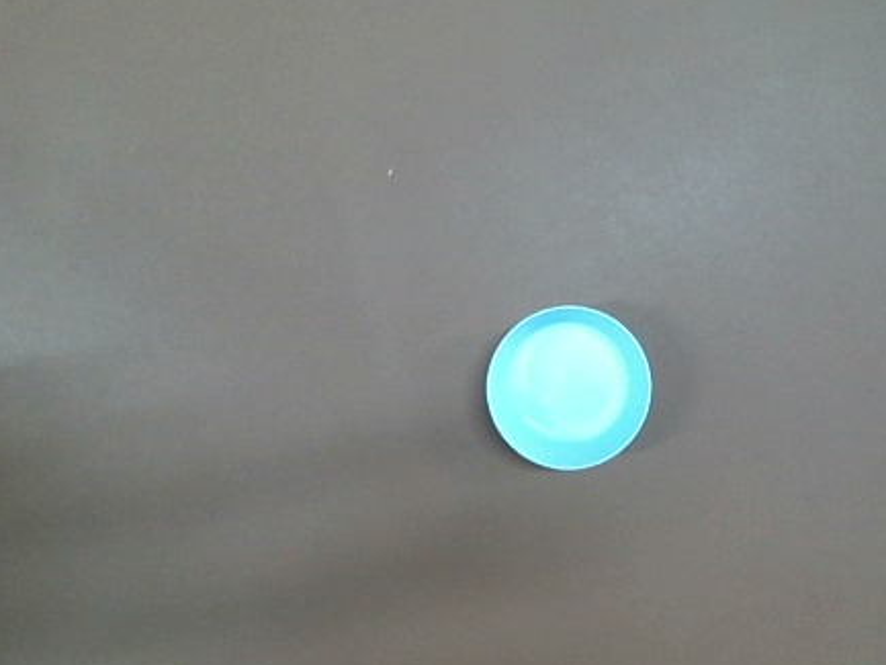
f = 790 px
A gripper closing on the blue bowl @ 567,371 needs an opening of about 0.12m.
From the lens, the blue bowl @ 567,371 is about 0.62m away.
